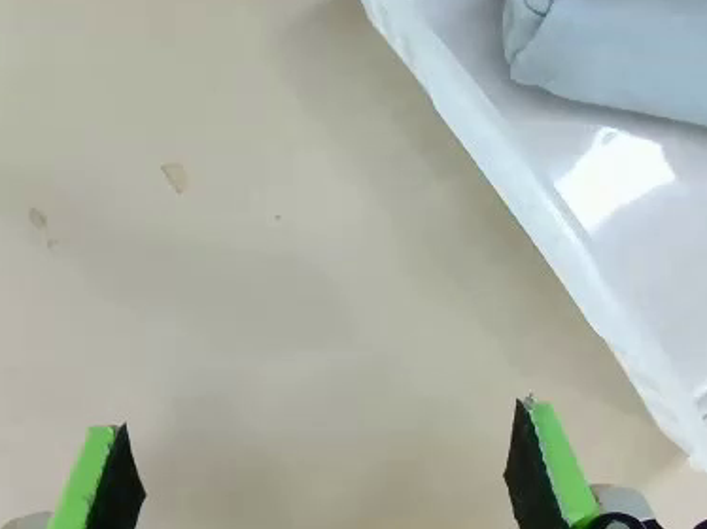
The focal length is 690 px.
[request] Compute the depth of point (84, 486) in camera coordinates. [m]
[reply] approx. 0.112 m
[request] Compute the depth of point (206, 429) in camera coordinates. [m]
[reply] approx. 0.245 m
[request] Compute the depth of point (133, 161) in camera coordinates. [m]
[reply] approx. 0.255 m
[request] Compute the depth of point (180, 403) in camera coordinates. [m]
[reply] approx. 0.246 m
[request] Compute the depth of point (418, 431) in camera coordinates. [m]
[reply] approx. 0.240 m
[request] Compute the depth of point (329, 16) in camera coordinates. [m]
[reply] approx. 0.254 m
